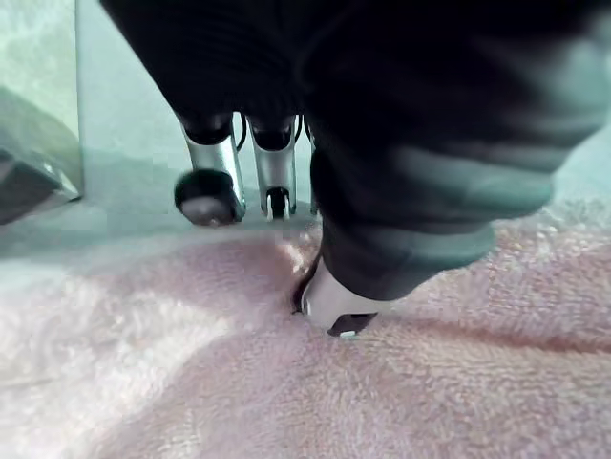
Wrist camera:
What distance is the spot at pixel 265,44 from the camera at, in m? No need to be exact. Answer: It's about 0.06 meters away.
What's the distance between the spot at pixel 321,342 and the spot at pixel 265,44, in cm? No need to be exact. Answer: Approximately 9 centimeters.
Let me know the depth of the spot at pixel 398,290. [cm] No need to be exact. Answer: 8 centimeters, roughly.
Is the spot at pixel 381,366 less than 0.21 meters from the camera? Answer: Yes
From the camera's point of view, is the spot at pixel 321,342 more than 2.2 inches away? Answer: Yes
